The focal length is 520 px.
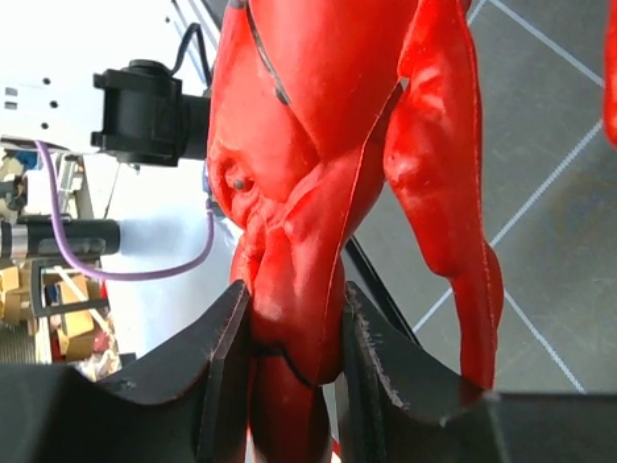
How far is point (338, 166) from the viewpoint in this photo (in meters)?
0.11

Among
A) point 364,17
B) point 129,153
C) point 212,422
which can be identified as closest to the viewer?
point 212,422

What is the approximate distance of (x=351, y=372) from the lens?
0.10 m

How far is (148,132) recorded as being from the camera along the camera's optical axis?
439mm

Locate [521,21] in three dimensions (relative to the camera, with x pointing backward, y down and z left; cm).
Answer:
(-27.2, -11.1, -11.3)

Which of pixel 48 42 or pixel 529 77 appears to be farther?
pixel 48 42

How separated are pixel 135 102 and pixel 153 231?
372 mm

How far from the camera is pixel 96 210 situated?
3.584ft

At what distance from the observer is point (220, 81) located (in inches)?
4.48

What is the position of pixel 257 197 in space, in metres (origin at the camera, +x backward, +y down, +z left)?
(-0.121, -0.008, 0.012)

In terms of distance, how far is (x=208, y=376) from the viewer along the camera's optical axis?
76mm

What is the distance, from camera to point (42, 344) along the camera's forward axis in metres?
3.90

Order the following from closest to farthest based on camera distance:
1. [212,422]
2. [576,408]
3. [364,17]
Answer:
[576,408] → [212,422] → [364,17]

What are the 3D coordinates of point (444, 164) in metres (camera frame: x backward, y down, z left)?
(-0.102, -0.013, -0.027)

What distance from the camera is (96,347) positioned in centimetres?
377.6

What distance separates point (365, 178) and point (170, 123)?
377 millimetres

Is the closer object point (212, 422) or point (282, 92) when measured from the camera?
point (212, 422)

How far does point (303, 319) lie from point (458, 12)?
69 millimetres

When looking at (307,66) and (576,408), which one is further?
(307,66)

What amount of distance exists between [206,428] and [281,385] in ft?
0.16

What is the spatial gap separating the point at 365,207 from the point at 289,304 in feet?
0.09

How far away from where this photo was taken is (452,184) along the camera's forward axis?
0.341 feet

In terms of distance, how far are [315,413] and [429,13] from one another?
0.290ft
